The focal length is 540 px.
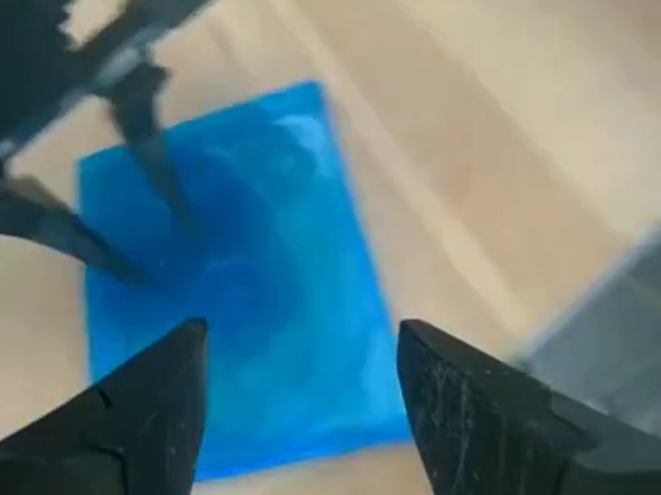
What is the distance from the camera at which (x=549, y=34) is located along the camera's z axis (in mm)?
274

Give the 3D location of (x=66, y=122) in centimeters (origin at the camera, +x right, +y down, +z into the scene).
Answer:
(-15.6, -7.4, 30.5)

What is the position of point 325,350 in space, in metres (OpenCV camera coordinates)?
(-0.003, 0.044, 0.233)

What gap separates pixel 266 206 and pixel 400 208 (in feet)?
0.207

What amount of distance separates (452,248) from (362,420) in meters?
0.083

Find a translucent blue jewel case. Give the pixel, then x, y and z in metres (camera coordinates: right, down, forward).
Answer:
(260, 278), at (-0.033, 0.014, 0.250)

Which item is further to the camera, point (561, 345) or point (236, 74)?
point (236, 74)

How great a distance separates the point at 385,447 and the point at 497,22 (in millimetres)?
209

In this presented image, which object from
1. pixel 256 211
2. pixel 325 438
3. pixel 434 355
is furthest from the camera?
pixel 256 211

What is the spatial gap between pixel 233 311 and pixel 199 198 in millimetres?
64

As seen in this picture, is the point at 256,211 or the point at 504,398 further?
the point at 256,211

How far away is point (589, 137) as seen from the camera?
0.826 feet

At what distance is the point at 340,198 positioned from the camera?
0.259 m

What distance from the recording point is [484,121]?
0.262 meters

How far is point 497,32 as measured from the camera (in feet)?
0.917

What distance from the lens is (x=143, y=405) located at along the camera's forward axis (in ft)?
0.223

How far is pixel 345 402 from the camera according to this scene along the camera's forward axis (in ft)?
0.732

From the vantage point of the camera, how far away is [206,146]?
282 millimetres
